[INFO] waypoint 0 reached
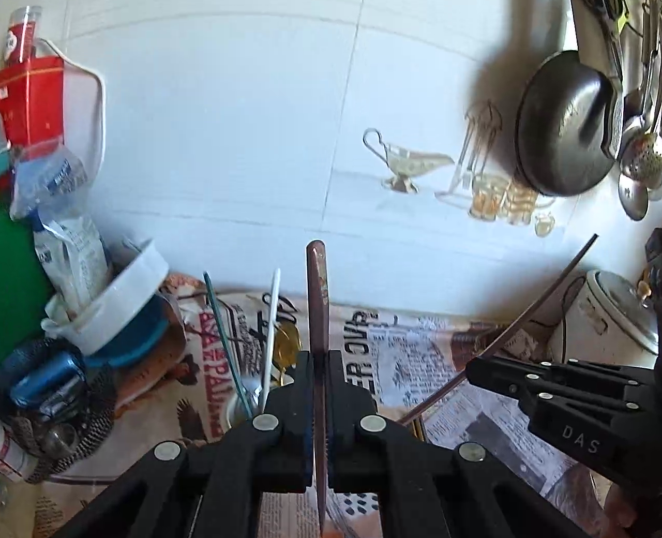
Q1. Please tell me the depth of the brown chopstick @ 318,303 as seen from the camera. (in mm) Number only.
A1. 133

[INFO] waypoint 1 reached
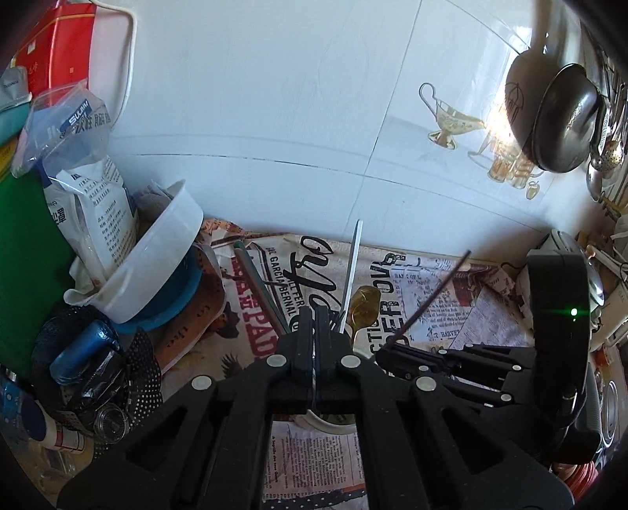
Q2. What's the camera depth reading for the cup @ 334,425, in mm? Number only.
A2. 163

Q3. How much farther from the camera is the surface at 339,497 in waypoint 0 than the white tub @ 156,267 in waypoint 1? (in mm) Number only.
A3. 113

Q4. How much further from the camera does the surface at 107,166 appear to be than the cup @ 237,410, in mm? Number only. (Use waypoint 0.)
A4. 83

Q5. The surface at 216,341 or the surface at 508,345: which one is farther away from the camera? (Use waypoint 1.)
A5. surface at 508,345

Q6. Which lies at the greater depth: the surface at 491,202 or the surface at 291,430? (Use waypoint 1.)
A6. surface at 491,202

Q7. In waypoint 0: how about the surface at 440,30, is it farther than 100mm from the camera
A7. Yes.

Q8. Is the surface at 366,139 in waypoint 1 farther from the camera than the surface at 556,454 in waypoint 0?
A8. No.

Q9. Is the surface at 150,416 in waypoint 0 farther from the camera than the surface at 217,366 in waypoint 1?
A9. Yes.

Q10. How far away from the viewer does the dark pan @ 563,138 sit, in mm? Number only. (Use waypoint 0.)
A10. 306

